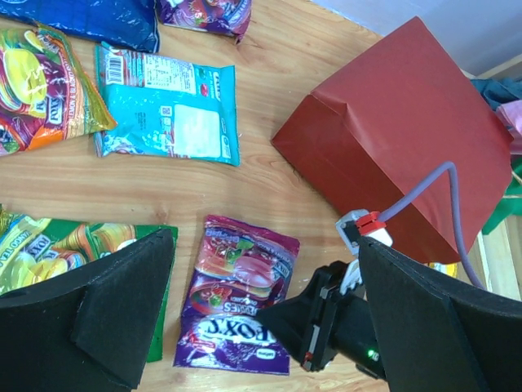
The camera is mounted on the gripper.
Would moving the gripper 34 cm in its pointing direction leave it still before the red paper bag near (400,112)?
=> nope
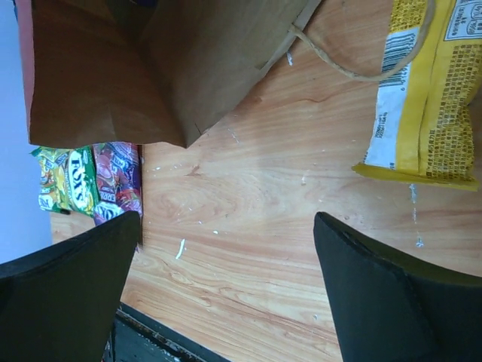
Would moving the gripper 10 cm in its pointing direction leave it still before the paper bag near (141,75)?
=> yep
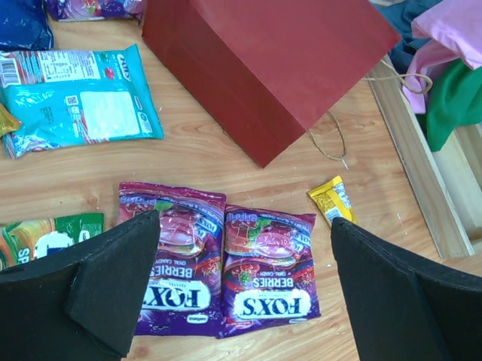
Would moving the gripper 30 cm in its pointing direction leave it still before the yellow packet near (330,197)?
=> nope
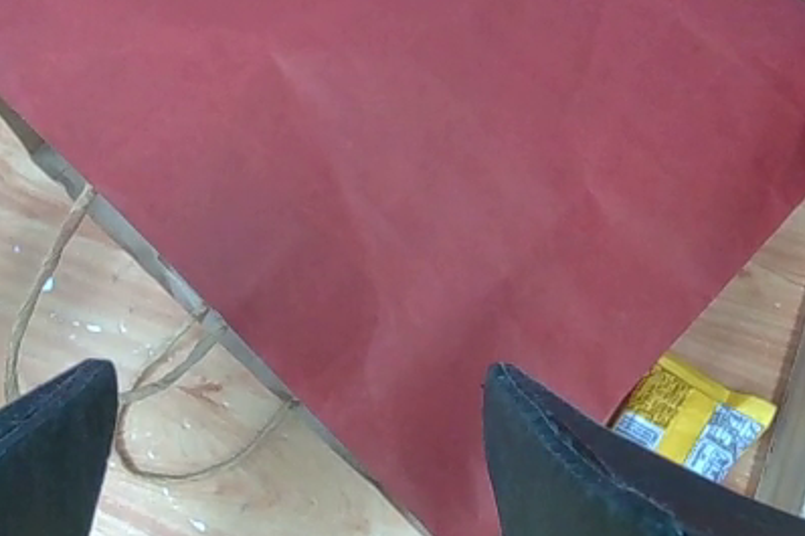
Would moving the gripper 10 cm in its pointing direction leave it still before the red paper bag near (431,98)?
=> yep
